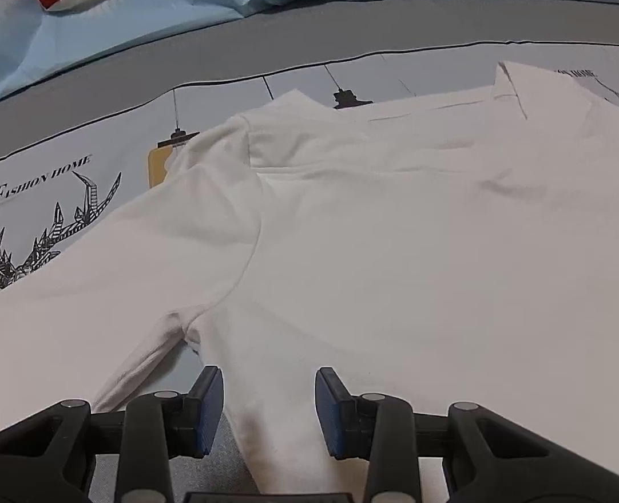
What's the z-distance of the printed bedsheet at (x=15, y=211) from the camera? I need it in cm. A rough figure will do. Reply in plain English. I'd say 35 cm.
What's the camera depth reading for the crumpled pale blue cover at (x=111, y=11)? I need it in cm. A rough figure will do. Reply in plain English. 52 cm, roughly.
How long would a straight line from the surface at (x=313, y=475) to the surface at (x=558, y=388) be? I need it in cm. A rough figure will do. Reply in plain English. Estimated: 17 cm.
